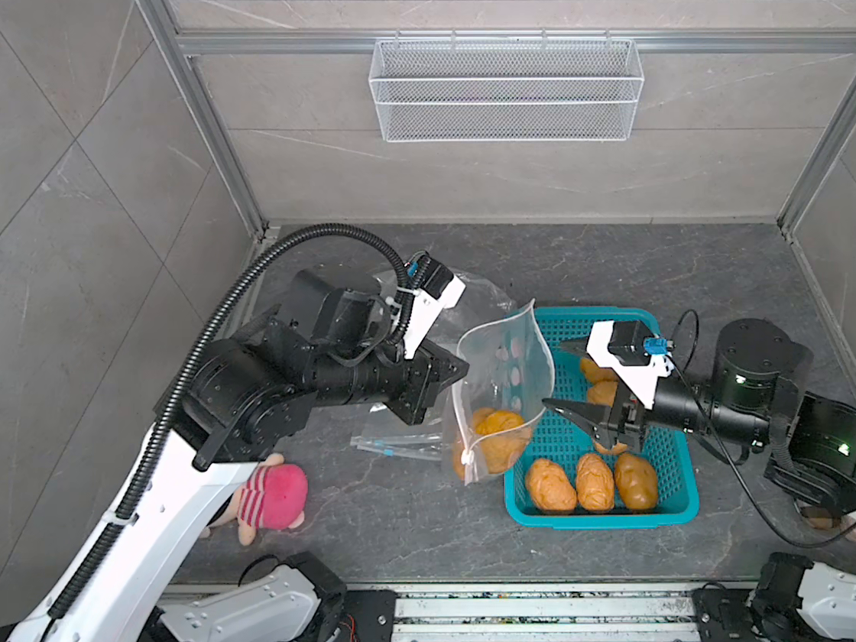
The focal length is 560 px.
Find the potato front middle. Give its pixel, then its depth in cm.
(594, 484), 81.5 cm
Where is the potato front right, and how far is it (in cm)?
(635, 479), 82.5 cm
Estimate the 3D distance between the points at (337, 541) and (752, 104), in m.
1.04
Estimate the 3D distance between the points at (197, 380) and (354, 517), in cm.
54.3
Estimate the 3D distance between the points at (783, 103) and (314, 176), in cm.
94.2
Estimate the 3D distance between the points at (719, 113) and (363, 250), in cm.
76.6
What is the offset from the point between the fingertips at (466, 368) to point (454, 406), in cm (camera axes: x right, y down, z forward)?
-1.3, 4.1, -0.2
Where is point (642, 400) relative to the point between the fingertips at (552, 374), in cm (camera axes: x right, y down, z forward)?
7.5, 1.1, -7.2
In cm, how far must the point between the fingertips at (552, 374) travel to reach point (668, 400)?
12.0
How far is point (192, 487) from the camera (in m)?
0.37
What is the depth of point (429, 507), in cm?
85.3
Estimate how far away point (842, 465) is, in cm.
43.8
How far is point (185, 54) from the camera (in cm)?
93.6
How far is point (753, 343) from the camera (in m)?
0.45
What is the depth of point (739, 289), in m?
1.13
